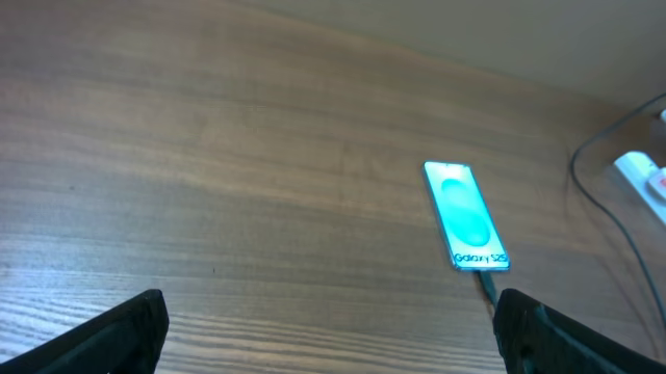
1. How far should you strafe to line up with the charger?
Right 155 millimeters
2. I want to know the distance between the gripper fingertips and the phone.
Approx. 331 millimeters
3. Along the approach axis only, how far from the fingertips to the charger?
Approx. 192 millimeters
